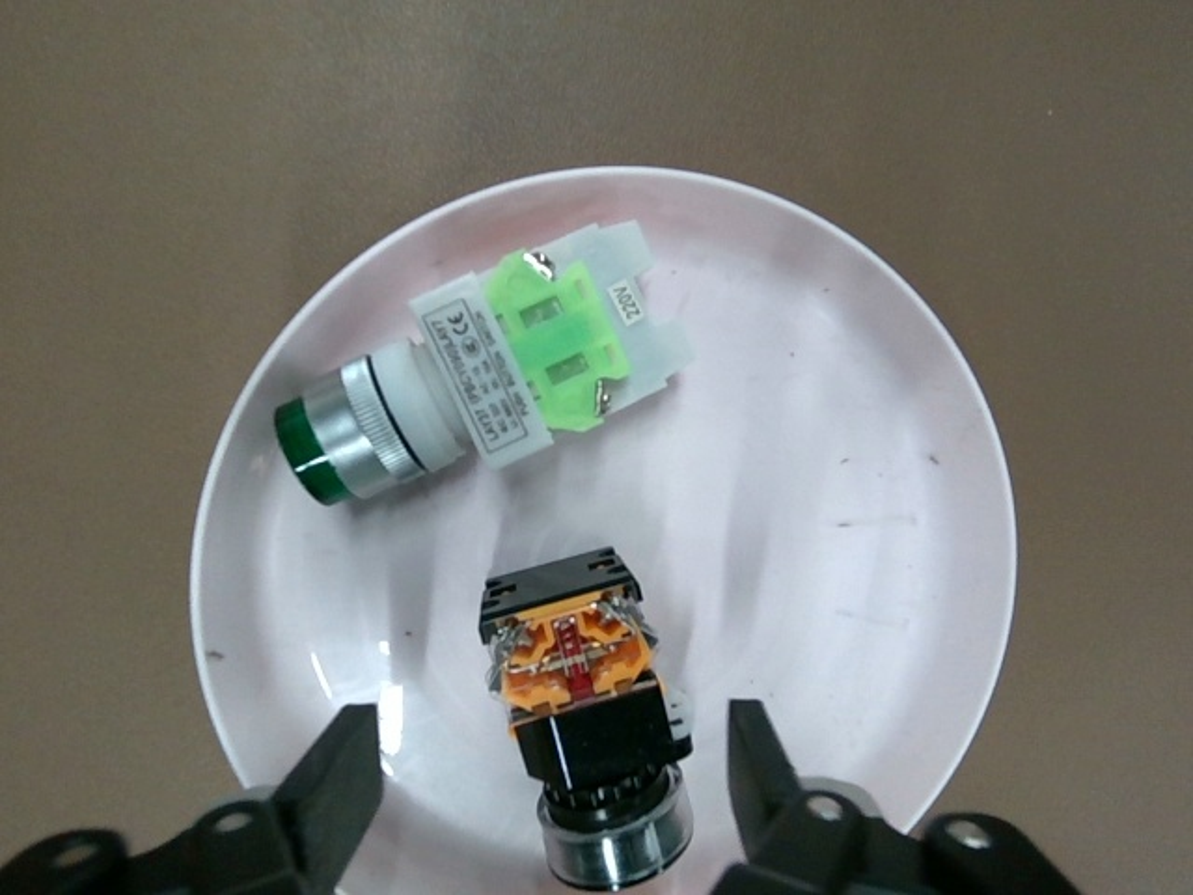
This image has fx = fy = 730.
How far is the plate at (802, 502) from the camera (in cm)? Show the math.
Real size ~ 18.1 cm
Opposite edges: (196, 531), (1013, 531)
Apparent size = 1013 - 196 = 817 px
Depth = focal length * real size / apparent size = 730 * 18.1 / 817 = 16.2 cm
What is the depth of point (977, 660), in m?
0.178
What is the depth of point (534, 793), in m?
0.181
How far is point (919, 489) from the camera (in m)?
0.180
